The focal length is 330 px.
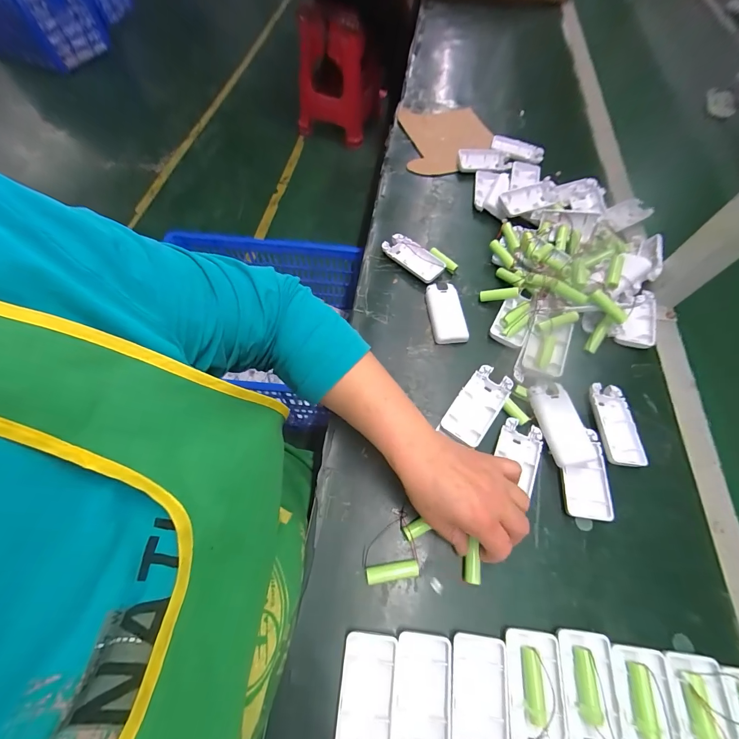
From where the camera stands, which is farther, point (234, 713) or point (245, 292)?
point (245, 292)

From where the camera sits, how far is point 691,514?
1.146 feet

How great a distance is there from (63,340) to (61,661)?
0.146m

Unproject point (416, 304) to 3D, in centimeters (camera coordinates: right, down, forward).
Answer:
(6.5, -9.0, 46.0)

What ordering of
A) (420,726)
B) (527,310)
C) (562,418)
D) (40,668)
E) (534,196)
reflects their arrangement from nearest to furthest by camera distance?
(40,668), (420,726), (562,418), (527,310), (534,196)

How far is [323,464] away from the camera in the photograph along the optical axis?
366 millimetres

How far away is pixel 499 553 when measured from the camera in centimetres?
28.7

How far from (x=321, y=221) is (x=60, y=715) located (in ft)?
6.970

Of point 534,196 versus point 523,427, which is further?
point 534,196

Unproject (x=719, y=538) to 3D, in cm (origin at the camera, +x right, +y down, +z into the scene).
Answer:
(35.8, 17.4, 34.1)

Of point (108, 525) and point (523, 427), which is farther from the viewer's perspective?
point (523, 427)

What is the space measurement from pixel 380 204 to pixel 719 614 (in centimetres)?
63.9

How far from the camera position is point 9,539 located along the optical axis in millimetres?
140

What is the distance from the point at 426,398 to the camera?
400 millimetres

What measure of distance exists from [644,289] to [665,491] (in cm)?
25.9

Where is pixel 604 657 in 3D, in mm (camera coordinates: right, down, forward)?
(202, 247, 286)

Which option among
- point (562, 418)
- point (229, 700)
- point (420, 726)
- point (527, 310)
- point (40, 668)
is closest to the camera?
point (40, 668)

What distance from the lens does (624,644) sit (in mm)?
292

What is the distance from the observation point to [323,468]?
0.363 m

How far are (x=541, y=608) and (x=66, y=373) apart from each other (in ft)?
1.336

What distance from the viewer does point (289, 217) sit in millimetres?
1995

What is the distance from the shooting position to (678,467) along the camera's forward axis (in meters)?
0.373

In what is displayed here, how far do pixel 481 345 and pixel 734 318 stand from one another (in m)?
0.291
